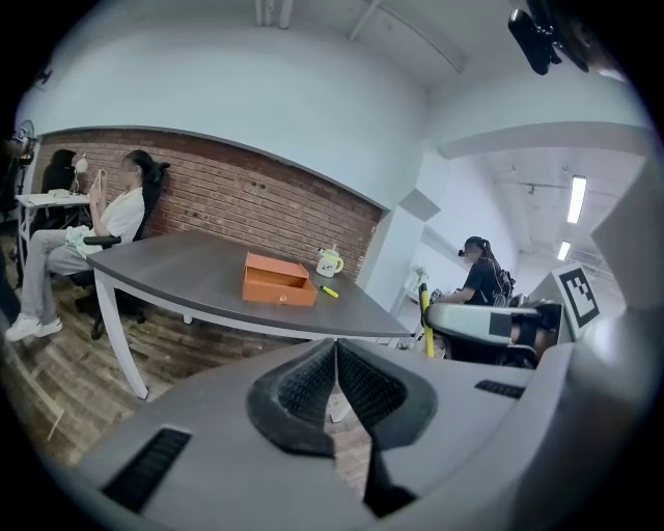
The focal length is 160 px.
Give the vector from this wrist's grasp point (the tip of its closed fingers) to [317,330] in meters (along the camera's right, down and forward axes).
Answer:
(-0.050, 0.138, 0.320)

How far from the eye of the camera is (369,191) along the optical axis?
3.937 ft

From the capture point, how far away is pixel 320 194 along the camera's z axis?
1.203m

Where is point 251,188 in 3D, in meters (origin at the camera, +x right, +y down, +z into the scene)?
(-0.600, -0.564, 1.023)

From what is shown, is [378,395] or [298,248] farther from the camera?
[298,248]

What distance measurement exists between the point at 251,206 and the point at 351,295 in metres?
0.952

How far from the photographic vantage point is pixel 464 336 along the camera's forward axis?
10.3 centimetres

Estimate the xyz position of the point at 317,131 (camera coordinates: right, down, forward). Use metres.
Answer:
(-0.106, -0.971, 0.940)

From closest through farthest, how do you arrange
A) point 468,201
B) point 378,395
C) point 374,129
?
1. point 378,395
2. point 374,129
3. point 468,201

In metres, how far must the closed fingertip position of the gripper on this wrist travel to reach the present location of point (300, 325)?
0.333

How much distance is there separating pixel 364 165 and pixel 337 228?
0.570 m

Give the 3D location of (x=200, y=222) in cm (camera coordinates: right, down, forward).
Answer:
(-98.8, -31.3, 95.4)

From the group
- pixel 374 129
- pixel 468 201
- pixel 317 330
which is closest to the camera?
pixel 317 330

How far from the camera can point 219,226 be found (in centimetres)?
101.4

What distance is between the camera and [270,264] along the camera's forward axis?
577 mm

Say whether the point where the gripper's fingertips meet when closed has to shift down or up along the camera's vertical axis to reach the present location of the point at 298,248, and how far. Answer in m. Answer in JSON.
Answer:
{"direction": "up", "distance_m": 0.182}

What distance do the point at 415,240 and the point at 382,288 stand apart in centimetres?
57.3

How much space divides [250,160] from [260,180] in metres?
0.182

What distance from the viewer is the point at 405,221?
1.313 metres

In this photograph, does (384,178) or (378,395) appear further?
(384,178)

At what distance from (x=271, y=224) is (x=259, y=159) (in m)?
0.510

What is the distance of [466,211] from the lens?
1.772 m

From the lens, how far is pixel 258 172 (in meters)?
1.008

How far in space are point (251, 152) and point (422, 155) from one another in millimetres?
1363

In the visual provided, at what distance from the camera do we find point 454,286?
2.194m

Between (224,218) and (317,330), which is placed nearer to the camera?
(317,330)

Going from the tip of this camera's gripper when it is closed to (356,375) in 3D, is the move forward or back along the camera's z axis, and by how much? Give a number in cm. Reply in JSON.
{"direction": "back", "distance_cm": 2.5}
